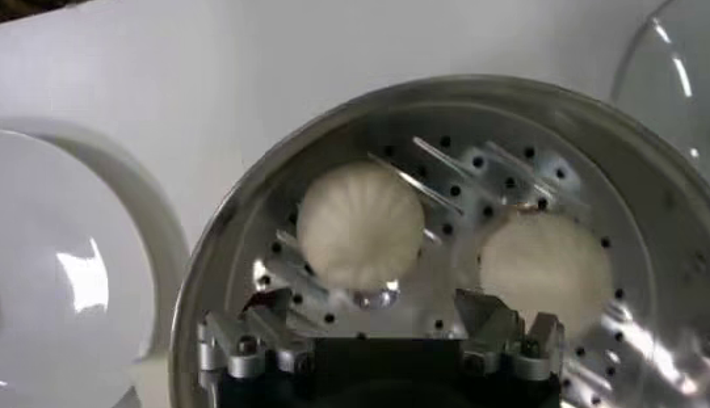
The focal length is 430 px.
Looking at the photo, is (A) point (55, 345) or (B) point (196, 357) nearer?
(B) point (196, 357)

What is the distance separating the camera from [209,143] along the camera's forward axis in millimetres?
421

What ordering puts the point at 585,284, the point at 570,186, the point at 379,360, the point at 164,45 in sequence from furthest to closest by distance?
the point at 164,45 > the point at 570,186 > the point at 585,284 > the point at 379,360

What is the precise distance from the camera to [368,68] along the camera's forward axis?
0.411m

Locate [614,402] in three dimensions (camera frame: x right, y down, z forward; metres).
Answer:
(0.172, 0.131, 0.285)

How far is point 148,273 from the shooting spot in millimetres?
419

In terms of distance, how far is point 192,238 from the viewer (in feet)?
1.420

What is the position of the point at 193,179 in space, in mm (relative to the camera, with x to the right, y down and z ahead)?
(-160, -25, 425)

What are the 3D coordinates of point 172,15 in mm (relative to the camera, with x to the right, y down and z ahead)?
(-175, -182, 406)

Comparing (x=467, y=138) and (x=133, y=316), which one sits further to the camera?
(x=133, y=316)

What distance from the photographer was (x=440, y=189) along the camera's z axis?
27.4 cm

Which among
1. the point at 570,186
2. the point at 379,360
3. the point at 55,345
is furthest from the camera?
the point at 55,345

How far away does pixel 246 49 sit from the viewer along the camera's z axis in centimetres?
41.0

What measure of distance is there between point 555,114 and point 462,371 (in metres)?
0.162

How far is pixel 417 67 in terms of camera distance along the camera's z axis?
410mm

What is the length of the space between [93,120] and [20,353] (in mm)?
259

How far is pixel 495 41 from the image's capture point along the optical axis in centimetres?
40.6

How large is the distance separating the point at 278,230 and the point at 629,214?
221 millimetres

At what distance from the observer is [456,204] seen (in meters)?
0.275

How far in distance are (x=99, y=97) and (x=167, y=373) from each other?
304 mm

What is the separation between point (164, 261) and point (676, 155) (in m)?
0.425

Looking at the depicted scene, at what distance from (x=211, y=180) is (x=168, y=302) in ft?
0.442
